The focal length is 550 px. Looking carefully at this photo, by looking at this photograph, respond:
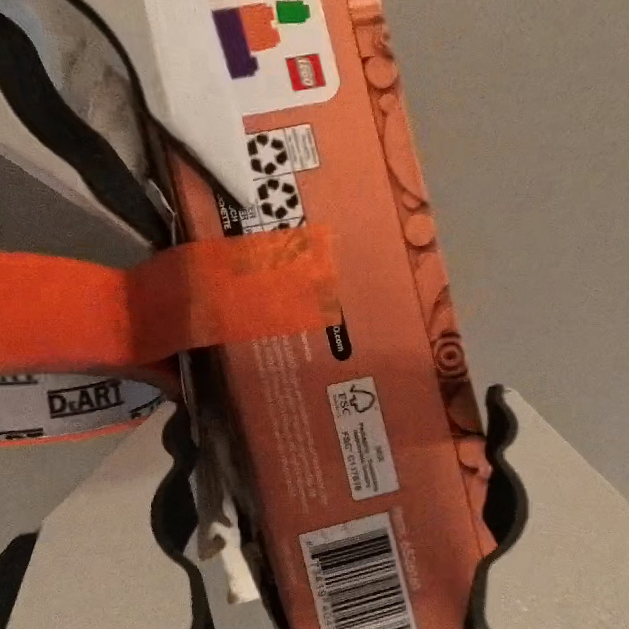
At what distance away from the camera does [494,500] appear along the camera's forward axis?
99 millimetres

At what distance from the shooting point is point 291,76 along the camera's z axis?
14.9 centimetres

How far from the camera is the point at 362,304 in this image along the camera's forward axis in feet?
0.447

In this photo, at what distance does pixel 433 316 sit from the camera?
137 millimetres

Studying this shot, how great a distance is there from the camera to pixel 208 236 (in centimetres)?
13.8

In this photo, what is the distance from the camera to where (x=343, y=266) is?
138 millimetres

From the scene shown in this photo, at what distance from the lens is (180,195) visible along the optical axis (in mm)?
138

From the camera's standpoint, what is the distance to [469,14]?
0.479m
